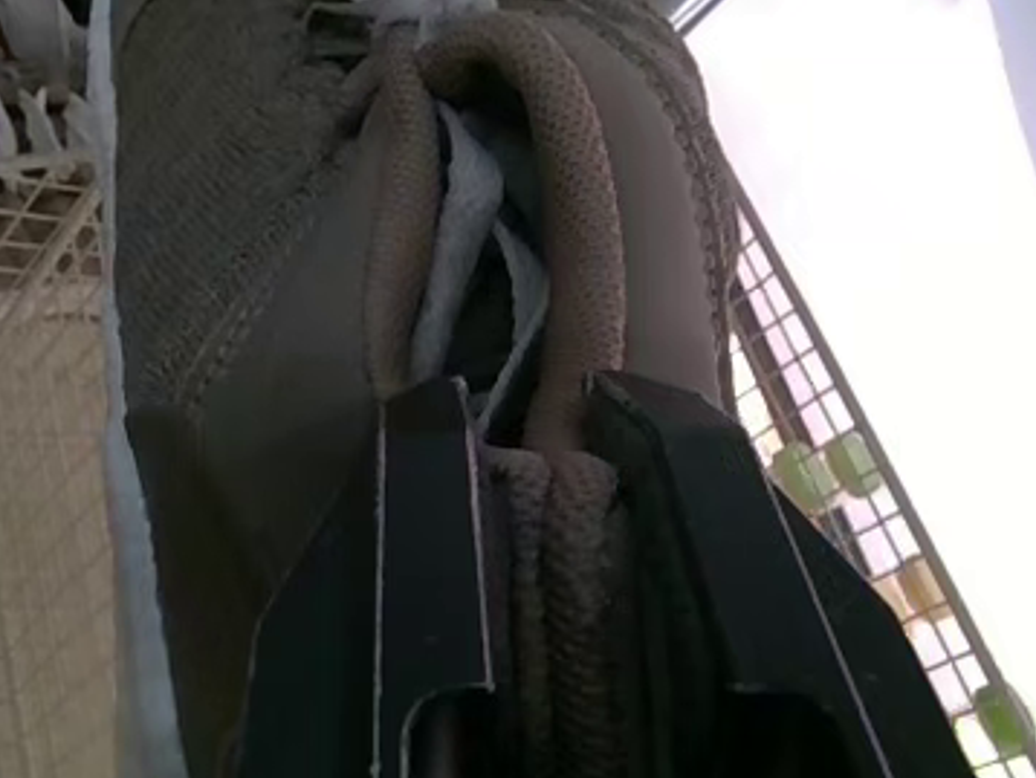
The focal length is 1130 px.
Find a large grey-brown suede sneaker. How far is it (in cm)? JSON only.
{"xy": [421, 151], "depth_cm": 11.6}
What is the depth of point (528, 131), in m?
0.117
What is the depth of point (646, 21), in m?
0.140
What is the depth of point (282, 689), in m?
0.064
